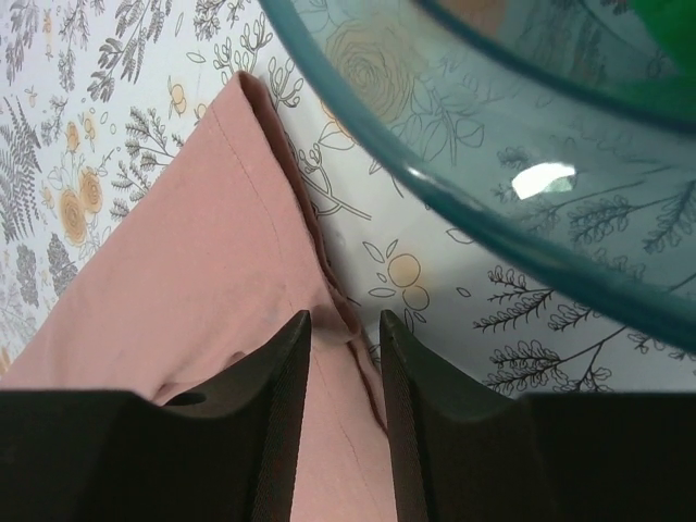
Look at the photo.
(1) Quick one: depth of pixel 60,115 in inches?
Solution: 11.1 inches
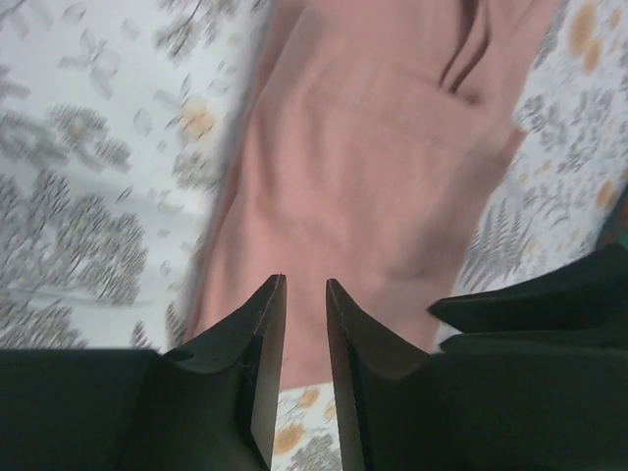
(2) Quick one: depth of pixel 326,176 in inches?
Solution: 8.6 inches
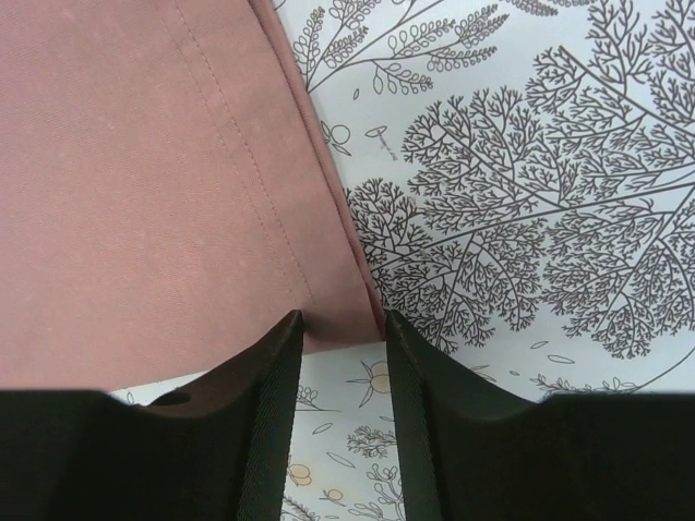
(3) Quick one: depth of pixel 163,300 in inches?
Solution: 6.4 inches
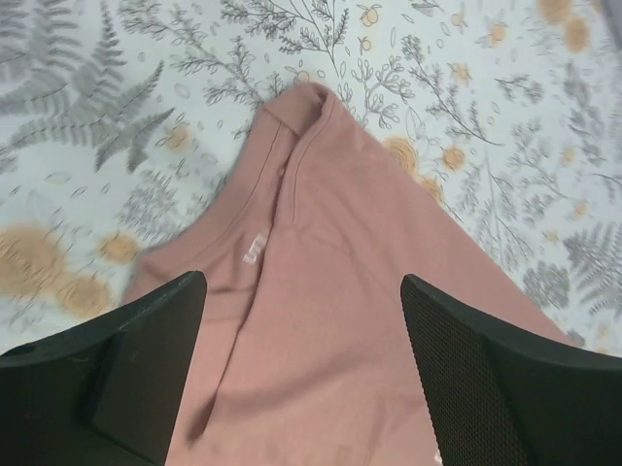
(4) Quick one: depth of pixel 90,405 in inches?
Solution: 2.9 inches
